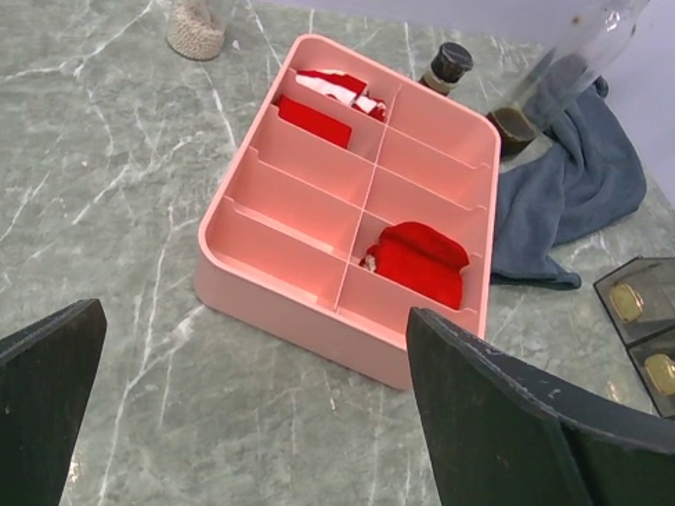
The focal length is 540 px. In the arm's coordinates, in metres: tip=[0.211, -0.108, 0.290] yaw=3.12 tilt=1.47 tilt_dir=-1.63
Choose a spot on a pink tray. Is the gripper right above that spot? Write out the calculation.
Pink tray: at (300, 206)
Spot straight below the gripper: (136, 488)
Gap right in the image ≈ 0.107 m
Gap up in the image ≈ 0.238 m
Image right, in the arm's axes = (cos(yaw), sin(yaw)) = (cos(3.12), sin(3.12)) = (-1.000, 0.022)
Image up, in the arm's axes = (-sin(yaw), cos(yaw)) = (-0.022, -1.000)
Move = gap right * image right + gap up * image up = 0.107 * (-1.000, 0.022) + 0.238 * (-0.022, -1.000) = (-0.112, -0.236) m
Goal = tip + move = (0.211, -0.108) + (-0.112, -0.236) = (0.099, -0.344) m
Distance to move = sqrt((-0.112)^2 + (-0.236)^2) = 0.261 m
Lined up (within 0.02 m)? 0.261 >= 0.02, so no
